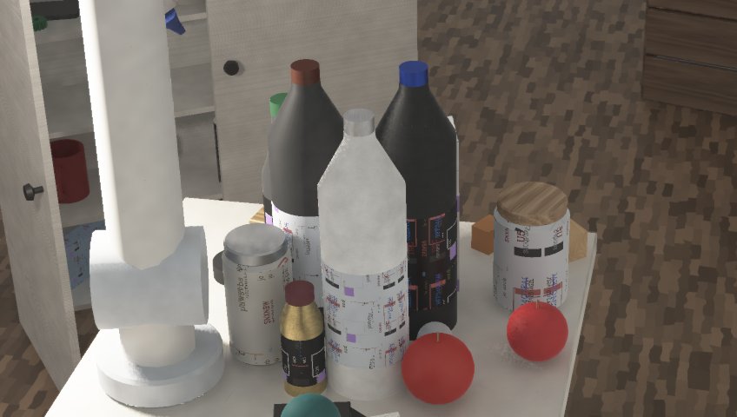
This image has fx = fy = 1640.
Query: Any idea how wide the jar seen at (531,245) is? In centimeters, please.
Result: 8
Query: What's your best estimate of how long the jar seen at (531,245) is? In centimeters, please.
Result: 13
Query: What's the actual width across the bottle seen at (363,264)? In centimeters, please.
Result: 9
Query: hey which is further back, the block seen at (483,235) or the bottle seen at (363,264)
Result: block
